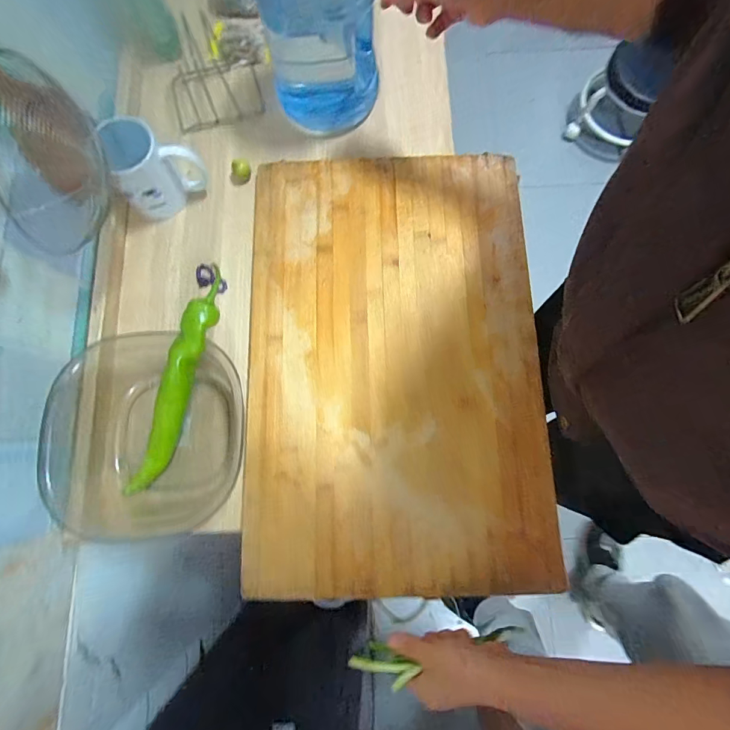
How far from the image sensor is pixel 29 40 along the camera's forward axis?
51.6 cm

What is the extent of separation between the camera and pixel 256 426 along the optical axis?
1.507 ft

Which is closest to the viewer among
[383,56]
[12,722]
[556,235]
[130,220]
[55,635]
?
[12,722]

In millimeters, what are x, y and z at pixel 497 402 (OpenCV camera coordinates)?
(162, 45, 460)

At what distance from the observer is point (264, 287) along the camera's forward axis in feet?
1.612

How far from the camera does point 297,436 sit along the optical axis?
45.0 centimetres

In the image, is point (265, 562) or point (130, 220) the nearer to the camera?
point (265, 562)

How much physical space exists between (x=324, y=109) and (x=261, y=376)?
15.89 inches

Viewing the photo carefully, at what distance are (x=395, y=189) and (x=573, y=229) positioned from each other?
1.228 metres

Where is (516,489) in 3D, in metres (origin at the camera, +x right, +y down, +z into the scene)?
(0.178, 0.147, 0.440)

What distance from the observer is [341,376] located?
0.468 m

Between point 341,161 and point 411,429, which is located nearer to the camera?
point 411,429

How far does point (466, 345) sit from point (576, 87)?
1.401 meters

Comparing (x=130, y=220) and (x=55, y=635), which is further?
(x=130, y=220)

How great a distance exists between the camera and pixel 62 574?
43.5 centimetres

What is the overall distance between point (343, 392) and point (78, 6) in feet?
2.028

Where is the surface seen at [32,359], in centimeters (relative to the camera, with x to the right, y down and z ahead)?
(-37.5, -0.6, 42.4)

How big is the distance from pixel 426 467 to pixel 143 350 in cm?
36.4

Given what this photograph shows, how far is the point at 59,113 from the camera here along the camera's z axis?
36.8 cm

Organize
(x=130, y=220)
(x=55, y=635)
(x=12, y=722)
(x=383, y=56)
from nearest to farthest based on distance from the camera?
(x=12, y=722) < (x=55, y=635) < (x=130, y=220) < (x=383, y=56)

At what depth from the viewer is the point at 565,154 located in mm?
1355

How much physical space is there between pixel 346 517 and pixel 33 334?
40.7 centimetres

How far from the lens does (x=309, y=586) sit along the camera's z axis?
41.5 centimetres
